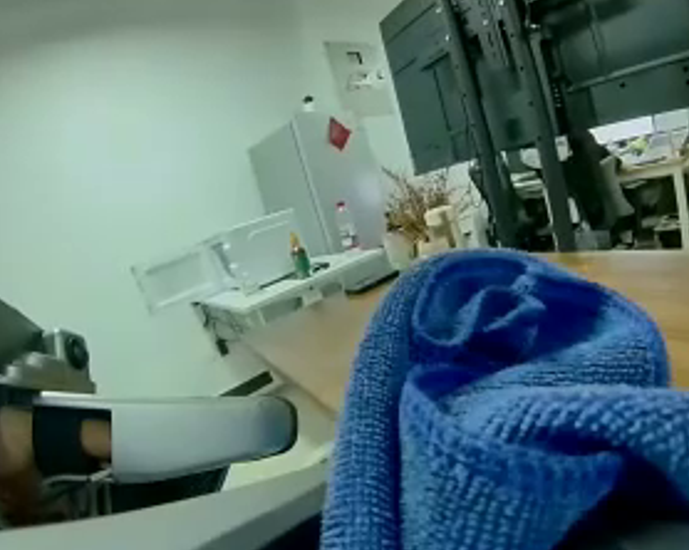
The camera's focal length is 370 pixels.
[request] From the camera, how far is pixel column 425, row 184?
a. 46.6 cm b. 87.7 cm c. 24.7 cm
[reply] b
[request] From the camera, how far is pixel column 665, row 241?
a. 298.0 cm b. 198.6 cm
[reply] b
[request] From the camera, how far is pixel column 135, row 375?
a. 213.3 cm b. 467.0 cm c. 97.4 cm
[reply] a
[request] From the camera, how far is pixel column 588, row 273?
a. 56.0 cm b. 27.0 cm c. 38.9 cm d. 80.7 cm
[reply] a
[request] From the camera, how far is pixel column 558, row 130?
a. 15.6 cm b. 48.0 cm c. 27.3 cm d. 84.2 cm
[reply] d
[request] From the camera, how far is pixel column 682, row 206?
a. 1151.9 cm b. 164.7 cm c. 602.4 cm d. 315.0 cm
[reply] b
